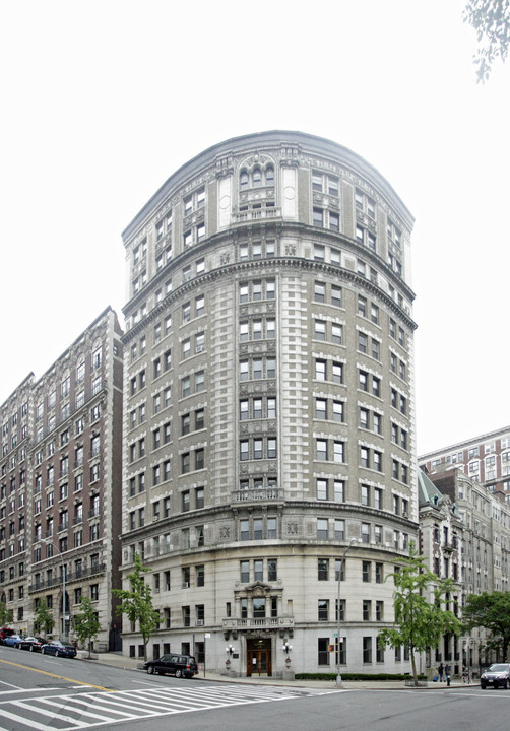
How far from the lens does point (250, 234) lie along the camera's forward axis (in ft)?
224

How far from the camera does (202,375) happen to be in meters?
68.2

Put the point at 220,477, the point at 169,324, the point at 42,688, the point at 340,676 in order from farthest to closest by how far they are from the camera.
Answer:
the point at 169,324
the point at 220,477
the point at 340,676
the point at 42,688

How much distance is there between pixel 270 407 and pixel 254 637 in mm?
18236

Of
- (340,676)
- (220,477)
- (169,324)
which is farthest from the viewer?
(169,324)

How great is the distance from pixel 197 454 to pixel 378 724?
139ft

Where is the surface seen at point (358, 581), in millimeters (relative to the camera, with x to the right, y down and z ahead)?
(8370, 17524, 61938)

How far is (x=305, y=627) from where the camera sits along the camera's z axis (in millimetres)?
58500

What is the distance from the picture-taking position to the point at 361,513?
6406cm

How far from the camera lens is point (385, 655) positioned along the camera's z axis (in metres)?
63.0

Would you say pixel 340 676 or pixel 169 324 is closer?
pixel 340 676

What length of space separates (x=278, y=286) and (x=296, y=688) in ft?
110

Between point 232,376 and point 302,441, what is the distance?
833cm

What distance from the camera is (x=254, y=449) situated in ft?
207

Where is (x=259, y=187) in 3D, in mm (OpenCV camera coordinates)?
(419, -16328, 69875)

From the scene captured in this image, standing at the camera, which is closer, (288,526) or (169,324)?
(288,526)

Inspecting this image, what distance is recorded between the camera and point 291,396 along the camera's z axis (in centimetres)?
6375

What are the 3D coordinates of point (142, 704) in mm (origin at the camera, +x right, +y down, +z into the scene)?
(-4726, 14265, 32125)

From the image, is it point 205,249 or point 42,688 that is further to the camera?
point 205,249

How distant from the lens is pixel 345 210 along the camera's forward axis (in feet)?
235

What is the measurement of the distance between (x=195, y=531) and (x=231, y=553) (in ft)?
16.1

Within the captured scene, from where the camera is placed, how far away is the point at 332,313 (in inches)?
2670

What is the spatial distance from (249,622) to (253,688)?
13.4m
